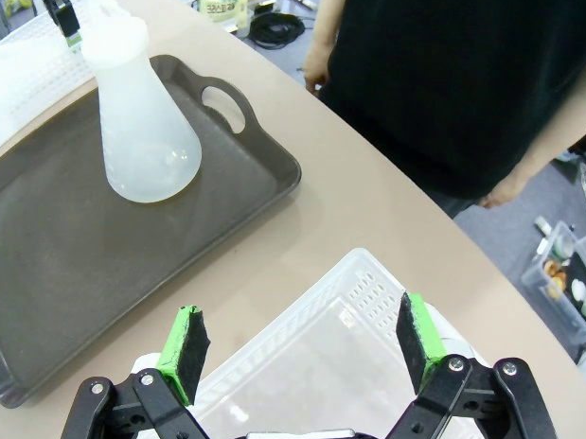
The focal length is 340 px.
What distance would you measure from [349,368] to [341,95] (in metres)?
0.396

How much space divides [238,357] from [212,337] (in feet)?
0.275

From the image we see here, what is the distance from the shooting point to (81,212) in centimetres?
32.0

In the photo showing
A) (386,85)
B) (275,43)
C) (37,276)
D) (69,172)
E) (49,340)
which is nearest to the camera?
(49,340)

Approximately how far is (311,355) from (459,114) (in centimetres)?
33.0

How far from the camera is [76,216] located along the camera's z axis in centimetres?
31.8

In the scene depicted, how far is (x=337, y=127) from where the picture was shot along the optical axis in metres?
0.401

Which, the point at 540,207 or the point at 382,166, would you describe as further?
the point at 540,207

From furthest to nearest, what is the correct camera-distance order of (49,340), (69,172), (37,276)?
(69,172), (37,276), (49,340)

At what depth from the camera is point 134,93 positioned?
0.228 meters

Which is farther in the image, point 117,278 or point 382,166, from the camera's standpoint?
point 382,166

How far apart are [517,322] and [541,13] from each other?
0.332 meters

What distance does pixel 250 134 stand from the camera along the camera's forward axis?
0.363 meters

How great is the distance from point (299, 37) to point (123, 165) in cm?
184.2

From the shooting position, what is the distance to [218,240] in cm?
30.5

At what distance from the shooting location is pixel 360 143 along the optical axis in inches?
15.44

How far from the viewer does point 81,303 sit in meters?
0.278

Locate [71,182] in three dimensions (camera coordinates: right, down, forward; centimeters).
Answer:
(-25.4, -4.5, 33.6)

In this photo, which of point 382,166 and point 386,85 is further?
point 386,85

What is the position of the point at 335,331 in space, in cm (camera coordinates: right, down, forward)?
(3.8, 9.9, 29.1)

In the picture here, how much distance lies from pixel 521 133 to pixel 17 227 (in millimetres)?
621

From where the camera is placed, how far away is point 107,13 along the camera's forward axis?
43.1 centimetres

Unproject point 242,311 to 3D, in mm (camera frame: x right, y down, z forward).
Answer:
(-44, 81, 294)
